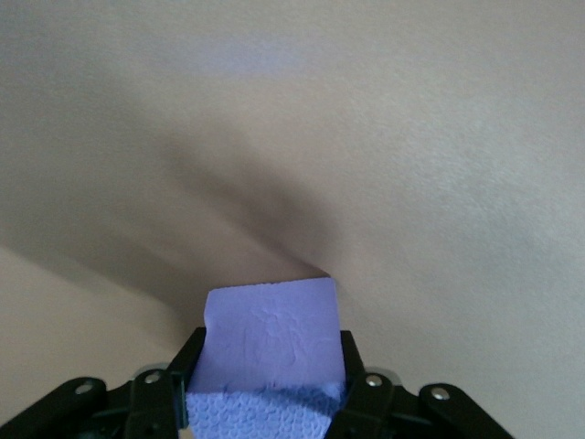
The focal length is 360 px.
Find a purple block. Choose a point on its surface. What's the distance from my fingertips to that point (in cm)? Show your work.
Where the fingertips would meet: at (273, 357), depth ≈ 16.4 cm
Purple block: at (272, 333), depth ≈ 14.0 cm
Ahead = object depth − fingertip depth = 14.0 − 16.4 = -2.4 cm
Right of the fingertips ≈ 0.1 cm
Down from the fingertips ≈ -1.9 cm
Total distance = √(ahead² + right² + down²) = √((-2.4)² + 0.1² + (-1.9)²) = 3.1 cm
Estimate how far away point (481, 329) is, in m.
0.181
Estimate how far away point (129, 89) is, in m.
0.130
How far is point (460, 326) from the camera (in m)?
0.180
